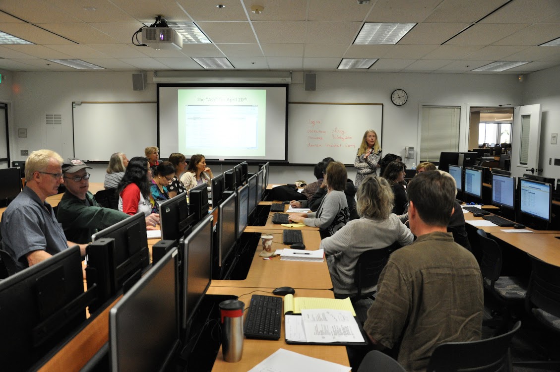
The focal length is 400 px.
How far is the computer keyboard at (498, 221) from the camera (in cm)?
429.9
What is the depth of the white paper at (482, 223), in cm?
427.7
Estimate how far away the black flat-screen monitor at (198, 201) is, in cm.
245.9
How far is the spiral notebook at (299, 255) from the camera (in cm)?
287.5
